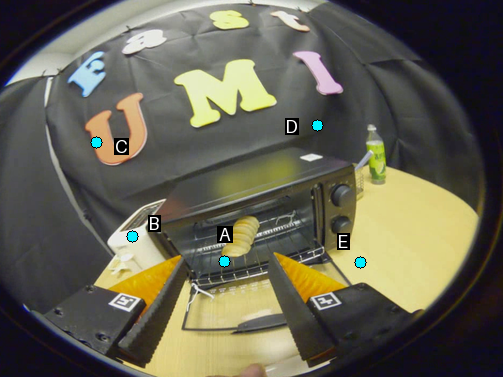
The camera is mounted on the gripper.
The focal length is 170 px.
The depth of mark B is 237mm.
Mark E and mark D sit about 636mm from each other.
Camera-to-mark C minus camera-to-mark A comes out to 173mm.
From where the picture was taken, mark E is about 230mm away.
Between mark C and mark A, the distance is 735mm.
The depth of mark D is 659mm.
